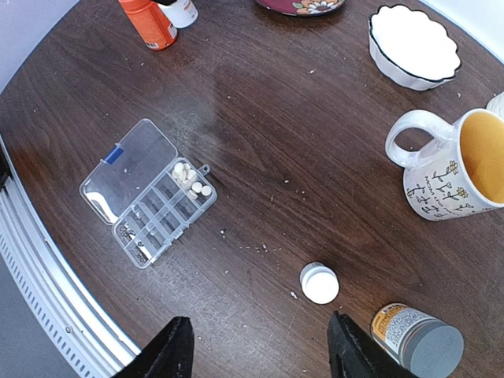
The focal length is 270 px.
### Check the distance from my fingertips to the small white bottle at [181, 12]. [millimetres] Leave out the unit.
300

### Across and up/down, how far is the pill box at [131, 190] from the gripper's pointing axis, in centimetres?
16 left; 4 down

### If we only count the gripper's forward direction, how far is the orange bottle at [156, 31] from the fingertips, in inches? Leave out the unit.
12

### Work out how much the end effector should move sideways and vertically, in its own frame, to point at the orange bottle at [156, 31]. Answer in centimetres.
14 left; 16 up

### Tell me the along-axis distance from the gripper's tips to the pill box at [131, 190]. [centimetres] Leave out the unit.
22

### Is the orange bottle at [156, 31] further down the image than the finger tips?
no

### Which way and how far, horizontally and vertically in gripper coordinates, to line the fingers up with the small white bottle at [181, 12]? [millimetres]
84 left; 165 up

